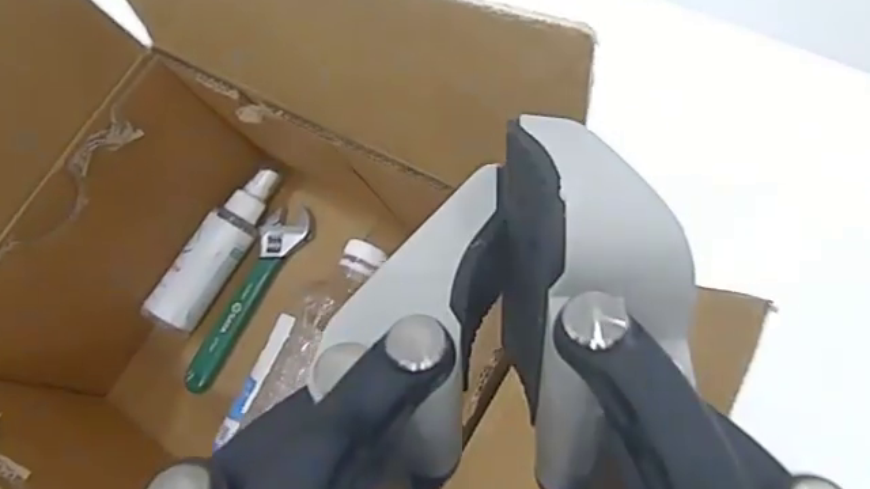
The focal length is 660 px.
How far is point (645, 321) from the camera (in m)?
0.10
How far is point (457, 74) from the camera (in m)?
0.26
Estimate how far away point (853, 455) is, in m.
0.38
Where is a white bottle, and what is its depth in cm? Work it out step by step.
Location: (220, 242)
Opposite edges: (162, 324), (272, 170)
Size in pixels = sqrt((272 - 162)^2 + (324 - 170)^2) = 189 px
Actual size: about 13.4 cm
Depth = focal length * actual size / size in pixels = 660 * 13.4 / 189 = 46.8 cm
